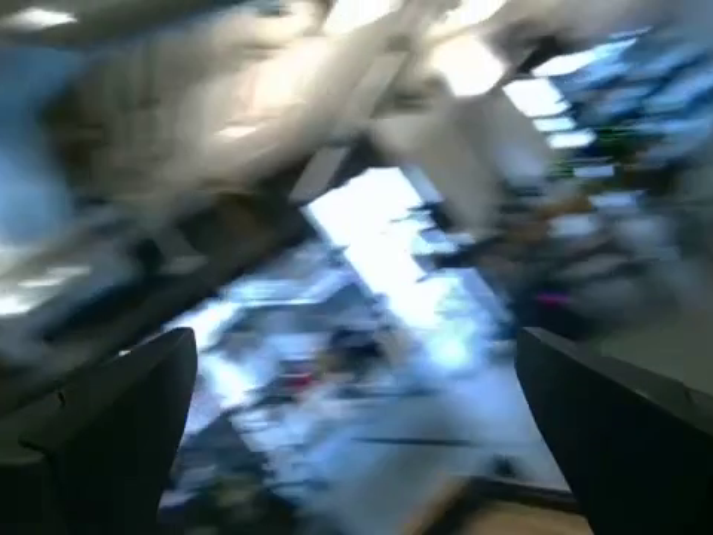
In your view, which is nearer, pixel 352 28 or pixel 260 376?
pixel 352 28

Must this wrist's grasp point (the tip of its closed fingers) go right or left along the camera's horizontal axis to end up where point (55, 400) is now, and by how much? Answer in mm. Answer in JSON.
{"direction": "left", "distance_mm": 47}

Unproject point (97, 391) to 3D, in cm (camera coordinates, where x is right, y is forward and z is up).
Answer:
(-3.9, 7.1, -1.9)

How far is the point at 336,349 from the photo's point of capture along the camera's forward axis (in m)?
3.701

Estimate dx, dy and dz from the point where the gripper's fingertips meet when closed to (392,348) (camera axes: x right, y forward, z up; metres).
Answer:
(0.266, 3.590, -0.593)

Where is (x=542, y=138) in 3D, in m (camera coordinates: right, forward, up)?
(1.306, 3.488, 0.906)

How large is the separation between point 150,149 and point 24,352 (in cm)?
142.7

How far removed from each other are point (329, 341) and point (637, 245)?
2212 millimetres

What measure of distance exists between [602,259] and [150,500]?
3669 mm

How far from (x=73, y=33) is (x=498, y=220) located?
281.8 centimetres

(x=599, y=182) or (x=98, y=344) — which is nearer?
(x=98, y=344)

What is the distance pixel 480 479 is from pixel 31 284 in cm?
298.3

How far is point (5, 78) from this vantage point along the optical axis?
2019 mm

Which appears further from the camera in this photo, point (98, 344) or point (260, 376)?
point (260, 376)

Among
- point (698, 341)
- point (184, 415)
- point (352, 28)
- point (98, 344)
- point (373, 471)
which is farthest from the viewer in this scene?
point (373, 471)

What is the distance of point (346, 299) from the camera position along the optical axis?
3.735 metres

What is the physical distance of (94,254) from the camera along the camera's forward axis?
3078 millimetres

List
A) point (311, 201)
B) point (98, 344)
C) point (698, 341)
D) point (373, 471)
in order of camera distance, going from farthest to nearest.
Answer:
point (311, 201) > point (373, 471) > point (98, 344) > point (698, 341)

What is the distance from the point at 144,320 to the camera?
3.132 meters

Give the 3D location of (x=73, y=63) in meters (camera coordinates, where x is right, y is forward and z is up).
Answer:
(-1.345, 2.199, 0.972)

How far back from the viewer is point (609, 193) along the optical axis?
3.376 meters

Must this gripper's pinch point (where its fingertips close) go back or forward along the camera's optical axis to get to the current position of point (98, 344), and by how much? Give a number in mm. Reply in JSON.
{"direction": "forward", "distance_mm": 2839}

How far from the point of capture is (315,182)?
3.825 metres

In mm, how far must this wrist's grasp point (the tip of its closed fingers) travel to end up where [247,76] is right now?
3183

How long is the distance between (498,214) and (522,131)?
0.611 metres

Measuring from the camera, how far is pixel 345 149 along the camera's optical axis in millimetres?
3799

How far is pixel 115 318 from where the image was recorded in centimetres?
304.7
